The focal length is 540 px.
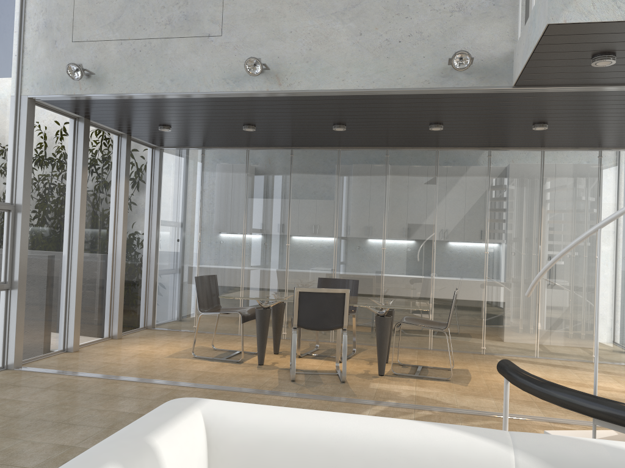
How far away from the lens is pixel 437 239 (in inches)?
284

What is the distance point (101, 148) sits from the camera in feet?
22.2

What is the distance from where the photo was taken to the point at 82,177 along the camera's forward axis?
6235mm

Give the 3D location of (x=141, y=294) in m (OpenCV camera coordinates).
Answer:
(-2.48, 0.88, 7.88)

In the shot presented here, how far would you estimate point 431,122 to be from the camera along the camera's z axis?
5762 millimetres

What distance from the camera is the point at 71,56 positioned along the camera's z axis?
525 cm

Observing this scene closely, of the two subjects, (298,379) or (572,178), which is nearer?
(298,379)

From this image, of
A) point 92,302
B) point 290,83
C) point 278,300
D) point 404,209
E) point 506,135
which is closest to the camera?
point 290,83

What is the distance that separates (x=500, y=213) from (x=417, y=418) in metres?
3.64

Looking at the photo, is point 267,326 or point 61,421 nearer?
point 61,421

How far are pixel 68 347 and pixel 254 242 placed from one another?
9.05 ft

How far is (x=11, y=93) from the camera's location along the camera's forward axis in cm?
528

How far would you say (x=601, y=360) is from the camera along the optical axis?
6739 mm

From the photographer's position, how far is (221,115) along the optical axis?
584 cm

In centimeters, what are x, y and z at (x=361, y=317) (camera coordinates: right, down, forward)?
(67, 114, 736)

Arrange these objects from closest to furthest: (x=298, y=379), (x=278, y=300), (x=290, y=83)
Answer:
(x=290, y=83) → (x=298, y=379) → (x=278, y=300)

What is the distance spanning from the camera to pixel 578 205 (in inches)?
270

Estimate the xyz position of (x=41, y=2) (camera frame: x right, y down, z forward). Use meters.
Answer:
(-2.67, -2.29, 5.33)

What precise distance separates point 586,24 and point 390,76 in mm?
1729

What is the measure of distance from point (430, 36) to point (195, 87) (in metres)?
2.14

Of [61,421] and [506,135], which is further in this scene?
[506,135]

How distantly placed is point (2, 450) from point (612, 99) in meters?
5.30

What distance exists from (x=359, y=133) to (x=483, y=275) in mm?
2483
